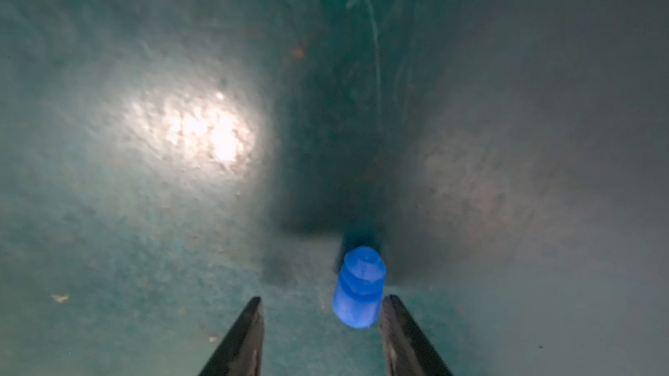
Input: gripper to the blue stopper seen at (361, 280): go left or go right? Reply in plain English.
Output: Horizontally, the blue stopper seen at (361, 280) is offset from the gripper to the right.
